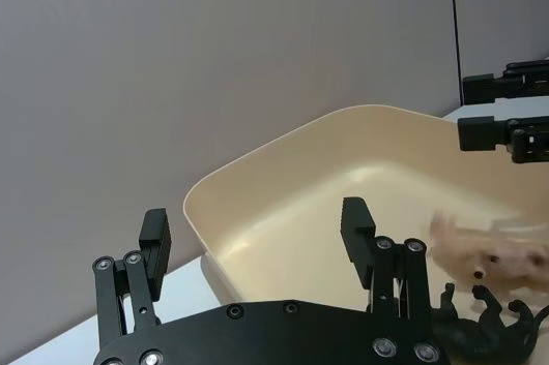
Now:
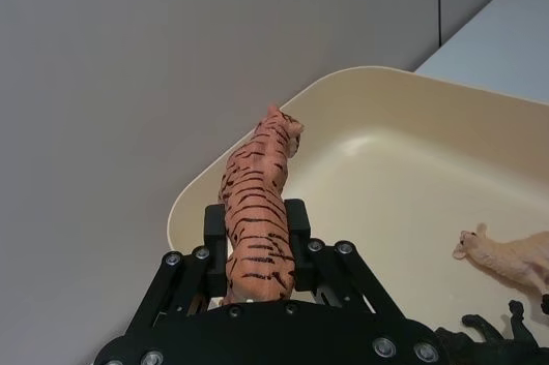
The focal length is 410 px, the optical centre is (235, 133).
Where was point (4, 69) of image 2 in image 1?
[90, 60]
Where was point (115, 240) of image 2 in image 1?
[145, 206]
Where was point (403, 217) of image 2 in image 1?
[388, 230]
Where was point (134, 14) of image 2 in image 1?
[179, 38]
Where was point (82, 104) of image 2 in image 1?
[135, 94]
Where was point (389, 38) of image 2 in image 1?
[405, 89]
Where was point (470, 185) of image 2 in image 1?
[454, 210]
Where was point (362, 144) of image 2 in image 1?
[368, 174]
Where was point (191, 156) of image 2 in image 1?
[212, 153]
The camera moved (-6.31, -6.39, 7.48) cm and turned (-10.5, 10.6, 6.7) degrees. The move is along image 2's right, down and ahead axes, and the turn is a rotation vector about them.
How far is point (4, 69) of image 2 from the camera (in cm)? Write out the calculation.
Same point in image 1: (90, 60)
Lens distortion: small
Corrected for the turn = (90, 60) rotated by (10.5, -10.6, -6.7) degrees = (-27, -7)
Parallax in y = -7 - 69 = -76 px
Pixels from centre = -7 - 133 = -140 px
Depth = (focal length * move down - pixels from centre * move ahead) / parallax = (410 * (-6.39) - (-140) * 7.48) / (-76) = (-2619.9 - (-1047.2)) / (-76) = -1572.7 / (-76) = 20.7 cm
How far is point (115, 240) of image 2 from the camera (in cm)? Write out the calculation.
Same point in image 1: (145, 206)
Lens distortion: small
Corrected for the turn = (145, 206) rotated by (10.5, -10.6, -6.7) degrees = (69, 147)
Parallax in y = 147 - 240 = -93 px
Pixels from centre = 147 - 133 = 14 px
Depth = (focal length * move down - pixels from centre * move ahead) / parallax = (410 * (-6.39) - 14 * 7.48) / (-93) = (-2619.9 - 104.72) / (-93) = -2724.62 / (-93) = 29.3 cm
